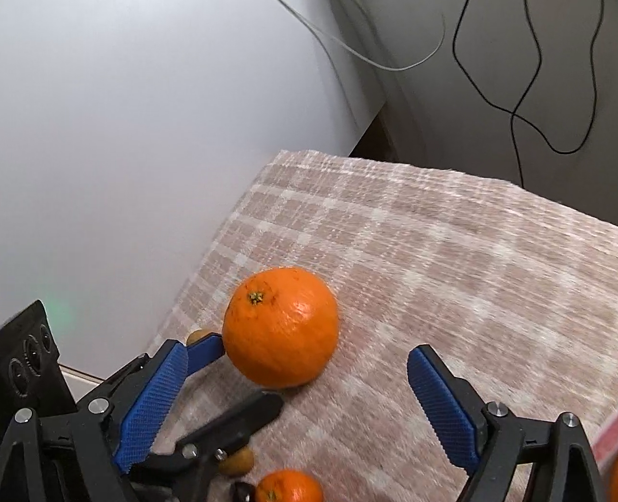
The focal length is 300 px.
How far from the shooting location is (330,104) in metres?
0.408

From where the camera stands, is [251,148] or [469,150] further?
[469,150]

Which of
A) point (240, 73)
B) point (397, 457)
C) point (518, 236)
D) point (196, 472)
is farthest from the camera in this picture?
point (240, 73)

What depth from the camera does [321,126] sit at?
0.409m

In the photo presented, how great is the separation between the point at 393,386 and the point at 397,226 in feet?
0.364

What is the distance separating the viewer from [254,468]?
158mm

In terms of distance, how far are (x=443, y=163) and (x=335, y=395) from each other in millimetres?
521

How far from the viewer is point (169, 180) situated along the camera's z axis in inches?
10.79

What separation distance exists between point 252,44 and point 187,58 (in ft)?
0.286

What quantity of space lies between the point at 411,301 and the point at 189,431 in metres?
0.198

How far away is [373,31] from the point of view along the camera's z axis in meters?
0.377

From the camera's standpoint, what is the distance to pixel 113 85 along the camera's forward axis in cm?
19.8

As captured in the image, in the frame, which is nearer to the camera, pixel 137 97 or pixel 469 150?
pixel 137 97

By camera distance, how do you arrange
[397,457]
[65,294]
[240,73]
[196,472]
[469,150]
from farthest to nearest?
1. [469,150]
2. [240,73]
3. [65,294]
4. [397,457]
5. [196,472]

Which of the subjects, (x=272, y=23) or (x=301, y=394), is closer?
(x=301, y=394)

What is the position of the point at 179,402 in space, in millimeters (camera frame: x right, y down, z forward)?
(-110, 130, 214)

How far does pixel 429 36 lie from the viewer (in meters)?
0.319

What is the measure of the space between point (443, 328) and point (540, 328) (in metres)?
0.062

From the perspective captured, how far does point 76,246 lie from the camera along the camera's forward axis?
0.217 m

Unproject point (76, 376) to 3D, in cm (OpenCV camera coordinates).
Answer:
(-25.8, 13.7, 23.3)

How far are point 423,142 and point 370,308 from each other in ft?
1.511

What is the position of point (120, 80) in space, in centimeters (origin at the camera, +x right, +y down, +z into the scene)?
(-17.2, -16.2, 20.1)

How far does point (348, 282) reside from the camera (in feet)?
0.669
